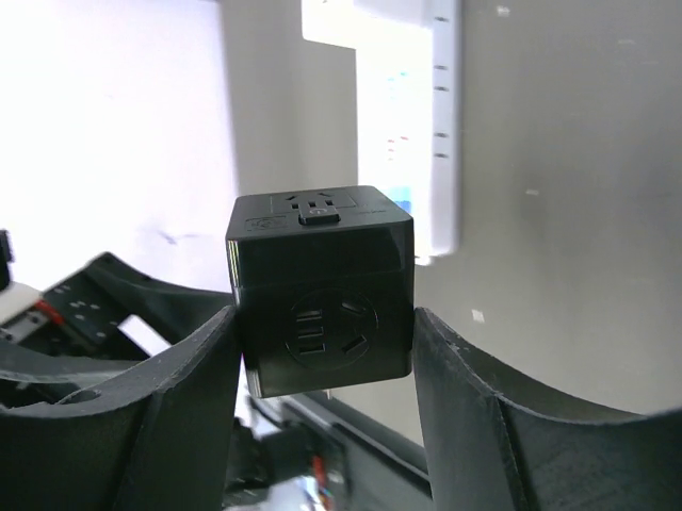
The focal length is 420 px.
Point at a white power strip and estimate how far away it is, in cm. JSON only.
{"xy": [406, 42], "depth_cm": 27.0}
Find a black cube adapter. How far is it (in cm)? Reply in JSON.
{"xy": [321, 260], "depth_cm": 12.9}
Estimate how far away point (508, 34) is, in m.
0.238
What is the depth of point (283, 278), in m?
0.128
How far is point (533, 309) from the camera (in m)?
0.242
